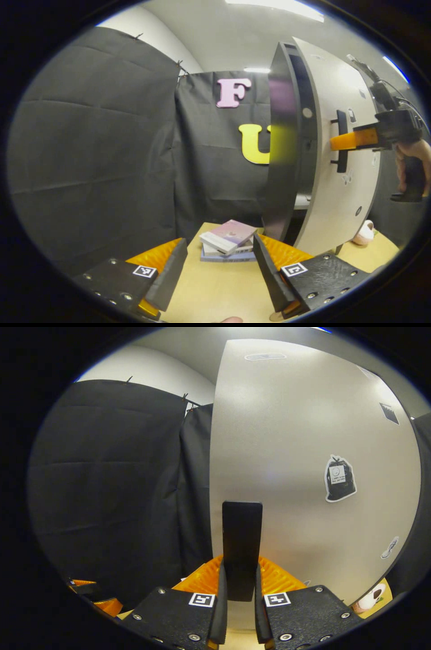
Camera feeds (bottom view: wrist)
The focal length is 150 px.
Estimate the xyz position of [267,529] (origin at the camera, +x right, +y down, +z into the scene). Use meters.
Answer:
(0.065, 0.061, 0.166)

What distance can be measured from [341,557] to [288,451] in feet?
0.63

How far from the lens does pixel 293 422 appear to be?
0.488 feet

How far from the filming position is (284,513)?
159 millimetres

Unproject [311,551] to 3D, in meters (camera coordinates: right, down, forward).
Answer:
(0.128, 0.100, 0.143)

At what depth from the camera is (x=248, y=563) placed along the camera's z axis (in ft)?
0.38

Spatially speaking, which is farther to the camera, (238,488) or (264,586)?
(238,488)

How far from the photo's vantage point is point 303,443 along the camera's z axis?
0.479 ft

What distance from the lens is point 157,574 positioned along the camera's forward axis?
64.3cm

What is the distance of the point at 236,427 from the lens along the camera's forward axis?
181 millimetres

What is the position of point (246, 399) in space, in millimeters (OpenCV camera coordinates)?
(40, -154, 172)

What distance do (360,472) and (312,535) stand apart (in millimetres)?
117

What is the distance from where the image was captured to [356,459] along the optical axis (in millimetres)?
113

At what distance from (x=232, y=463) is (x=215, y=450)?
33mm

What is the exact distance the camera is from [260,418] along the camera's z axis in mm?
167

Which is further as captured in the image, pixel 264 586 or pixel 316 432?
pixel 316 432

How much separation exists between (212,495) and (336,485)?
165 mm

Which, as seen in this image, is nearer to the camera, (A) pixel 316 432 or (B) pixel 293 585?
(B) pixel 293 585

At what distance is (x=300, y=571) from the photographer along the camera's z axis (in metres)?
0.15

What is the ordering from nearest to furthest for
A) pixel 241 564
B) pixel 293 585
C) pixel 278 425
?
1. pixel 293 585
2. pixel 241 564
3. pixel 278 425

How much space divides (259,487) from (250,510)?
0.06m

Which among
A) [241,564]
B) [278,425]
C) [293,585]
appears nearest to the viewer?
[293,585]

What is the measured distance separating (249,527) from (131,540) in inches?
28.64
